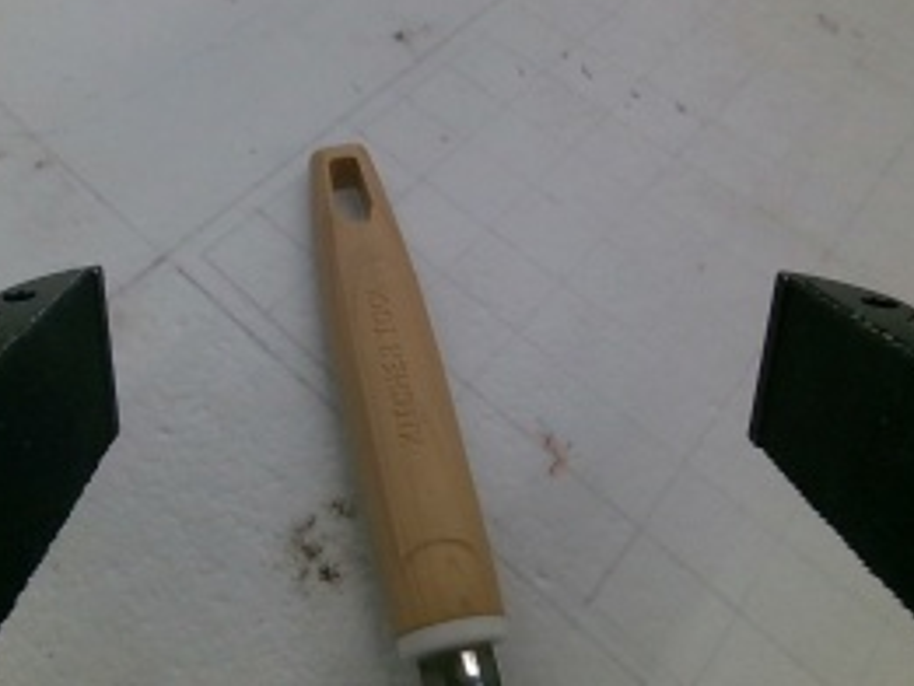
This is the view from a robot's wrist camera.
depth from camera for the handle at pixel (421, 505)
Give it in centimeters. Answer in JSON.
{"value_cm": 14.3}
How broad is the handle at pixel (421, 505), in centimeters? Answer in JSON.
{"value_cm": 2.2}
